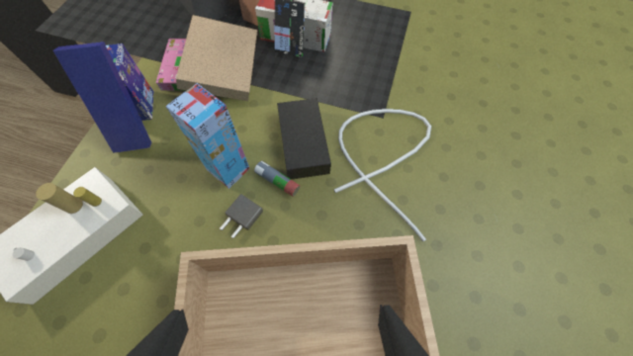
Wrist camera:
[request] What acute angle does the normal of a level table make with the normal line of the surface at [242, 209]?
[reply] 0°.
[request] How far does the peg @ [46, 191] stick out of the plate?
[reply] 4.4 centimetres.
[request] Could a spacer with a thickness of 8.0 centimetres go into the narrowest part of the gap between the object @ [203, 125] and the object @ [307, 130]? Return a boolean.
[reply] False
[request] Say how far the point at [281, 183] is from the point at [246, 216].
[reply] 6.2 centimetres.
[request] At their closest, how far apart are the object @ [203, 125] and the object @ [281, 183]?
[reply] 1.1 centimetres.
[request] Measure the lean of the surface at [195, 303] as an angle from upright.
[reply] 0°.
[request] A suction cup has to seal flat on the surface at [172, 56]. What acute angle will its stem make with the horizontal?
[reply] 90°.
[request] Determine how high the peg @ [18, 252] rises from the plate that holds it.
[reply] 1.4 centimetres.
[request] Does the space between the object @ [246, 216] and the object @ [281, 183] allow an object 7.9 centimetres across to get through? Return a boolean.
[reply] False
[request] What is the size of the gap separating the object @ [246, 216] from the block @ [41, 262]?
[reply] 10.8 centimetres.
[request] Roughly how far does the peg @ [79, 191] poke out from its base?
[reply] 3.1 centimetres.
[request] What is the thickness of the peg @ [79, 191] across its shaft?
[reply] 1.3 centimetres.
